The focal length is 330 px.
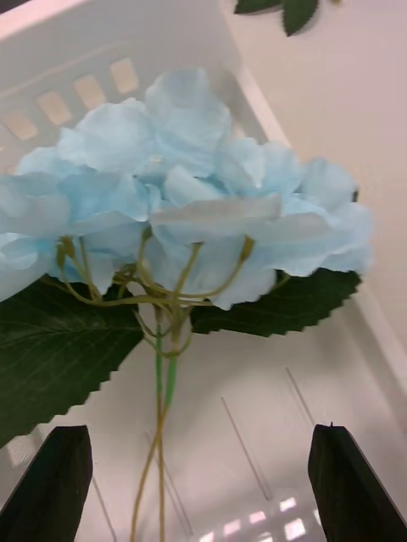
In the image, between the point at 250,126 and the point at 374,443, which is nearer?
the point at 374,443

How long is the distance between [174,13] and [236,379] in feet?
0.779

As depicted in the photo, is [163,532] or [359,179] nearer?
[163,532]

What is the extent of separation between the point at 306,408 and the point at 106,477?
15.1 cm

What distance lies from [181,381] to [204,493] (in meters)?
0.077

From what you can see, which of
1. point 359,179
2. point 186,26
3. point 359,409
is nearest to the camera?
point 186,26

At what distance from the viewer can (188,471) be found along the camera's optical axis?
9.14 inches

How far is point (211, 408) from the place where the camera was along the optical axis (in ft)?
0.781

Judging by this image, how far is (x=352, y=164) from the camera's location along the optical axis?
0.267m

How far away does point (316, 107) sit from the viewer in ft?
0.911

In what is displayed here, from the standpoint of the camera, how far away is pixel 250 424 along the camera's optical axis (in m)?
0.234

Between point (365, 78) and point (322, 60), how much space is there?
4.0 cm

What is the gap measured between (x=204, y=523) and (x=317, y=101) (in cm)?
33.6

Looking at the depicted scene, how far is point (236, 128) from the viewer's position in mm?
269

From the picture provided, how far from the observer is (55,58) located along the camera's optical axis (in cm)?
18.5

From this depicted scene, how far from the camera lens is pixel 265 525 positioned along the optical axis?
0.222 metres

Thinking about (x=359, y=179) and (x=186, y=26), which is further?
(x=359, y=179)

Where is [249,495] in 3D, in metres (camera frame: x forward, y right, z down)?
(0.226, 0.033, 0.155)

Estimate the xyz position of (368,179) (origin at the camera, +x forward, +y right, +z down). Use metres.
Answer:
(0.264, 0.133, -0.073)

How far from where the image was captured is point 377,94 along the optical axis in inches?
10.82

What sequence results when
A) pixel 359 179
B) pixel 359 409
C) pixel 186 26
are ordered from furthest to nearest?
pixel 359 179
pixel 359 409
pixel 186 26

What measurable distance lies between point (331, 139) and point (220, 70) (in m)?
0.106

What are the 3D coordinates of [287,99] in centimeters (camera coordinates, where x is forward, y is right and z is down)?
(28.1, 7.3, -14.7)
